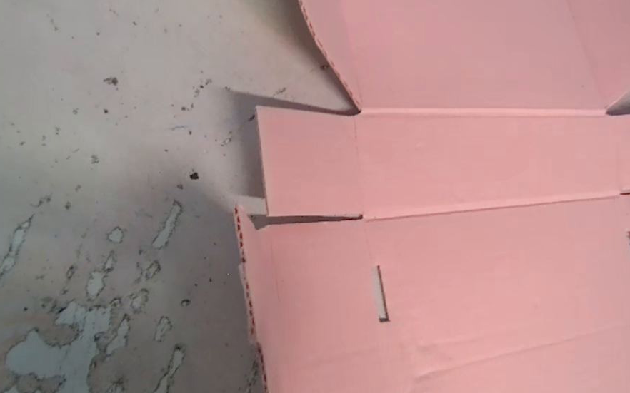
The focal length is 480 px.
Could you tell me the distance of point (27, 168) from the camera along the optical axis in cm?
15.6

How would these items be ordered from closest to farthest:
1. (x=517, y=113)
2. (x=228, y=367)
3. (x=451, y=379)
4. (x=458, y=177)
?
(x=228, y=367), (x=451, y=379), (x=458, y=177), (x=517, y=113)

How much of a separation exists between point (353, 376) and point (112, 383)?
79 mm

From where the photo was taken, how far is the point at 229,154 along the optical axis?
180 mm

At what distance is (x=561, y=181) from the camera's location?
0.737ft

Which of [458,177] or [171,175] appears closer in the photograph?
[171,175]

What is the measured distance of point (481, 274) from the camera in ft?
0.648

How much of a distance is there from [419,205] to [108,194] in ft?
0.383

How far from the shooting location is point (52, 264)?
0.496 ft

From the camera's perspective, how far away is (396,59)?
214 mm

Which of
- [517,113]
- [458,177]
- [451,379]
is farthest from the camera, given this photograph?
[517,113]

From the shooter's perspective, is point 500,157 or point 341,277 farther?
point 500,157

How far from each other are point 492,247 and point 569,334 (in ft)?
0.165

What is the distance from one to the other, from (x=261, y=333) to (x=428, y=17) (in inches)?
6.17

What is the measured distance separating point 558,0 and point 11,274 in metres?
0.280

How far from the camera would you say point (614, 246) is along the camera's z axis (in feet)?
0.744

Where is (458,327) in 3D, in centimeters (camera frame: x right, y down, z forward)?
(5.7, 4.9, 18.7)

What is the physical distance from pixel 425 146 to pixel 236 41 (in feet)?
0.286

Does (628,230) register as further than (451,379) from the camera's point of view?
Yes

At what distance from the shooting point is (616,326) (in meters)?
0.215

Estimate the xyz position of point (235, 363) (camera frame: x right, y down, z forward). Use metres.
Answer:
(-0.026, 0.053, 0.161)

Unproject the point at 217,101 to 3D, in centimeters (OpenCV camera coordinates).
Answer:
(-3.6, -3.2, 18.3)

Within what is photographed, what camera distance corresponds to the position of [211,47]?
0.618 ft
